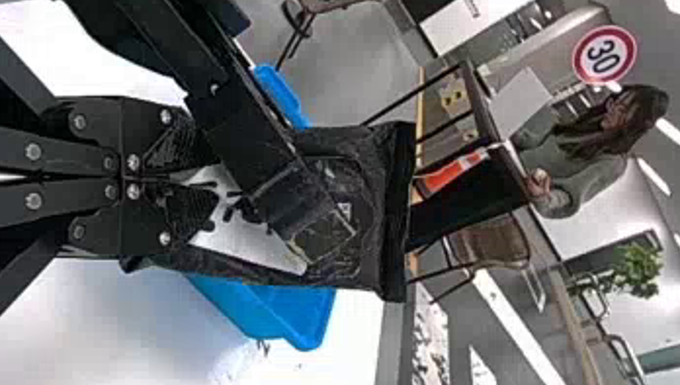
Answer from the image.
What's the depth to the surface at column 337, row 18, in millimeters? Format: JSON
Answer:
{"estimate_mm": 4230}
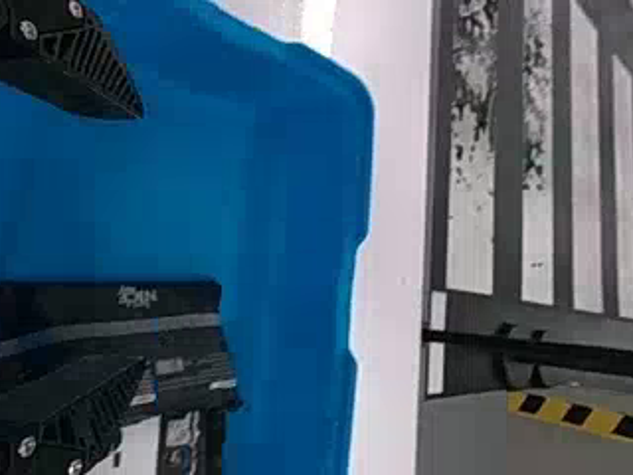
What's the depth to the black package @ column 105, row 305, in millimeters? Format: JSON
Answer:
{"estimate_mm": 241}
